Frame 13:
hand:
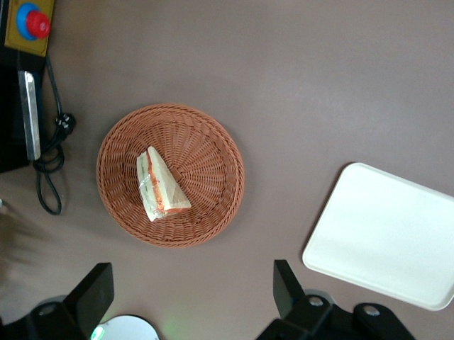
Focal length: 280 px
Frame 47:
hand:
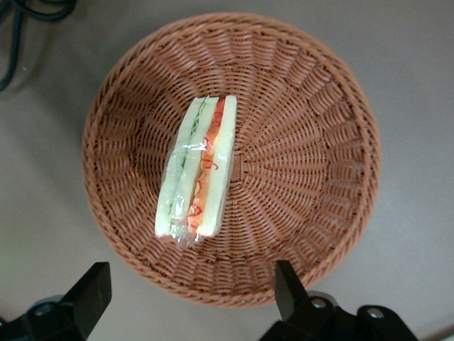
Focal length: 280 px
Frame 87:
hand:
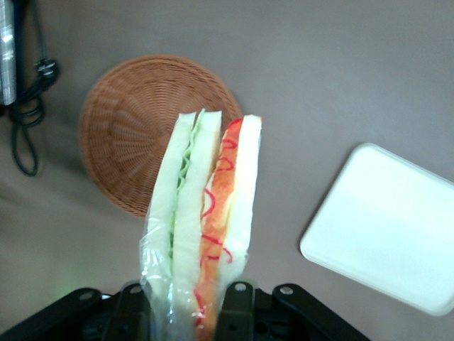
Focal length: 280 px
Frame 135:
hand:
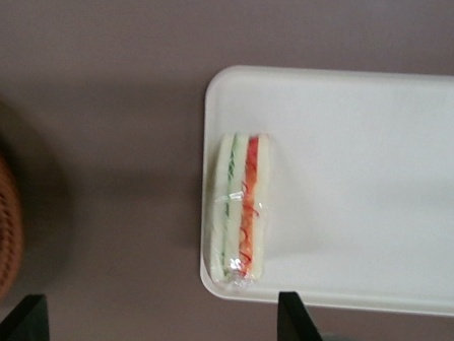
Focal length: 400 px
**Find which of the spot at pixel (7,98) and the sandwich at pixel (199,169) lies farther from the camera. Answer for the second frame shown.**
the spot at pixel (7,98)

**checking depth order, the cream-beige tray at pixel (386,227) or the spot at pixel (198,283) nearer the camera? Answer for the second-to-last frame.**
the spot at pixel (198,283)

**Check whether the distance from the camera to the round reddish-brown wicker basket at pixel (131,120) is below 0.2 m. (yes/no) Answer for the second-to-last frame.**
no

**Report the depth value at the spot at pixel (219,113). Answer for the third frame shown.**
~0.171 m

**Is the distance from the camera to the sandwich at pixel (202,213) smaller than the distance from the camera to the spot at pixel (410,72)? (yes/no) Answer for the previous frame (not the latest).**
yes

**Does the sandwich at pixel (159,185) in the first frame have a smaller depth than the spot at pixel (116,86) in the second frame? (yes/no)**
no

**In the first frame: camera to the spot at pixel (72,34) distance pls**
~0.537 m

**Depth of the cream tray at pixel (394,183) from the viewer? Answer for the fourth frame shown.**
~0.404 m

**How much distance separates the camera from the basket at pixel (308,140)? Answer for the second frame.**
~0.304 m

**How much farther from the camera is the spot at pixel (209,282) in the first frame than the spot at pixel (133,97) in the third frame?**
0.157 m

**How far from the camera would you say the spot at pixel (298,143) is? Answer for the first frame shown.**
~0.578 m

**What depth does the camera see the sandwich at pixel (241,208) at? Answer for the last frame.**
~0.362 m

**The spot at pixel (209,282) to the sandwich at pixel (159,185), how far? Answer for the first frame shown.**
~0.297 m

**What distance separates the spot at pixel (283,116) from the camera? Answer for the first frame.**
~0.566 m

